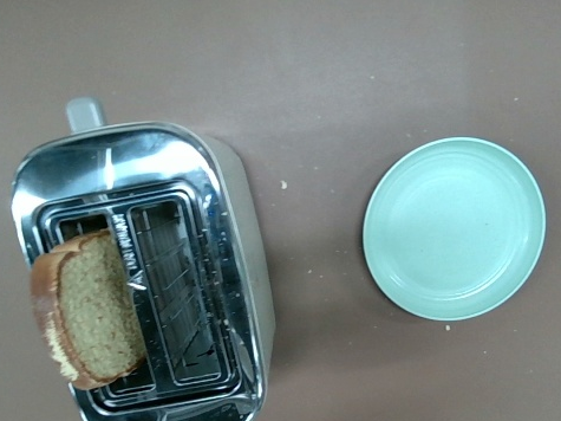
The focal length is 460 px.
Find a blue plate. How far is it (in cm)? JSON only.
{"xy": [454, 221], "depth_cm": 50.9}
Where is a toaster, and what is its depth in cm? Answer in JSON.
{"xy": [165, 186], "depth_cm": 31.6}
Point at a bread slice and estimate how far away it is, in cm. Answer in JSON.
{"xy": [86, 318], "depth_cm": 31.0}
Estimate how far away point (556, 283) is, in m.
0.537
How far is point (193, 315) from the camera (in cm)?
35.6
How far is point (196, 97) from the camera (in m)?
0.475
